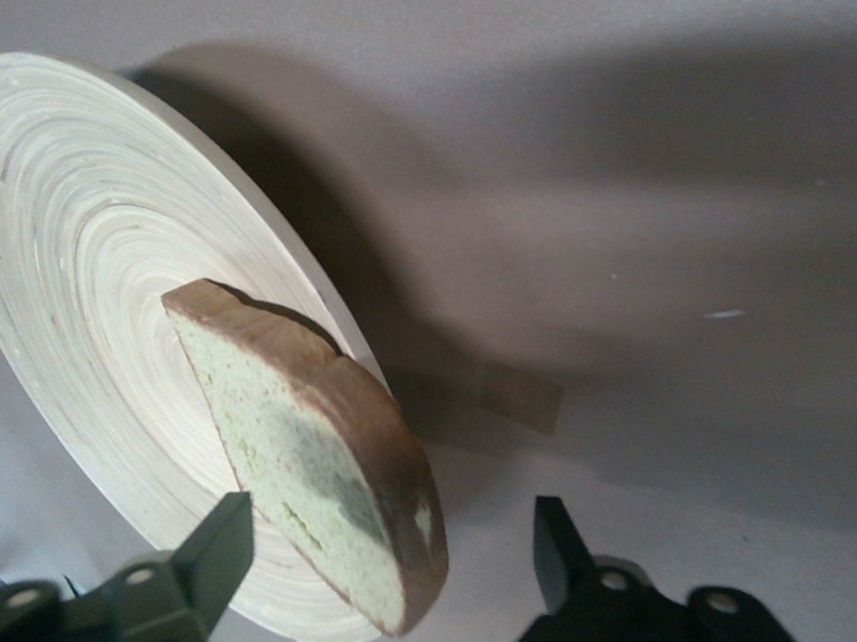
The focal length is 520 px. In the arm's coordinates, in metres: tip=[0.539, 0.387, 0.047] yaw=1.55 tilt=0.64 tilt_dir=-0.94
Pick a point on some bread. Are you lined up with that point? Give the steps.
Bread: pixel (331, 464)
Going straight down, the gripper lands at: (397, 511)
Error right in the image ≈ -0.017 m
Error up in the image ≈ 0.019 m
Image right, in the arm's axes = (cos(yaw), sin(yaw)) = (cos(1.55), sin(1.55)) = (0.021, 1.000)
Image up, in the arm's axes = (-sin(yaw), cos(yaw)) = (-1.000, 0.021)
Move = error right × image right + error up × image up = -0.017 × (0.021, 1.000) + 0.019 × (-1.000, 0.021) = (-0.019, -0.017) m
Target = tip + move = (0.539, 0.387) + (-0.019, -0.017) = (0.520, 0.370) m
Length of the move = √((-0.019)² + (-0.017)²) = 0.025 m
Lined up (within 0.02 m)? 0.025 ≥ 0.02, so no
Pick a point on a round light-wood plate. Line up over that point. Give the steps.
Round light-wood plate: pixel (123, 206)
Going straight down, the gripper lands at: (397, 511)
Error right in the image ≈ -0.156 m
Error up in the image ≈ 0.071 m
Image right, in the arm's axes = (cos(yaw), sin(yaw)) = (cos(1.55), sin(1.55)) = (0.021, 1.000)
Image up, in the arm's axes = (-sin(yaw), cos(yaw)) = (-1.000, 0.021)
Move = error right × image right + error up × image up = -0.156 × (0.021, 1.000) + 0.071 × (-1.000, 0.021) = (-0.074, -0.155) m
Target = tip + move = (0.539, 0.387) + (-0.074, -0.155) = (0.465, 0.232) m
Length of the move = √((-0.074)² + (-0.155)²) = 0.172 m
Lined up already (within 0.02 m)? 0.172 ≥ 0.02, so no
